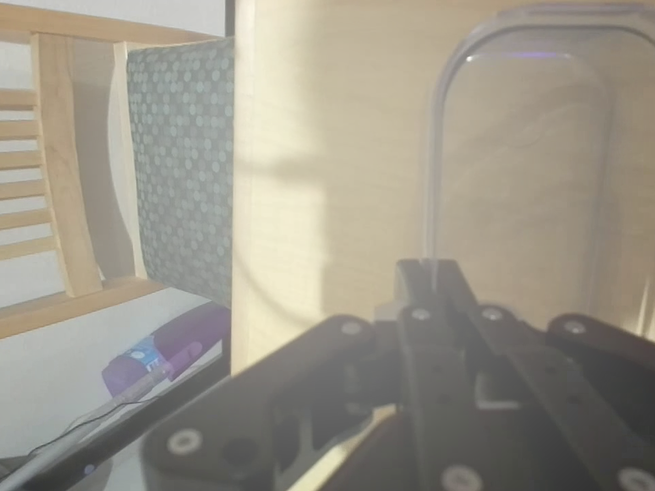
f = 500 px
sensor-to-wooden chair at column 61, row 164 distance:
815 mm.
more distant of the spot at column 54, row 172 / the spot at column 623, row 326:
The spot at column 54, row 172.
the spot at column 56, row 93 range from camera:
780 mm.
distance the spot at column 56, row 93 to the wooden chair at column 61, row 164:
111 mm.
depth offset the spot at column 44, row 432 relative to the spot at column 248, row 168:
688 mm.
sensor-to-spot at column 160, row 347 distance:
1101 mm.
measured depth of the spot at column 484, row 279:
227 mm.
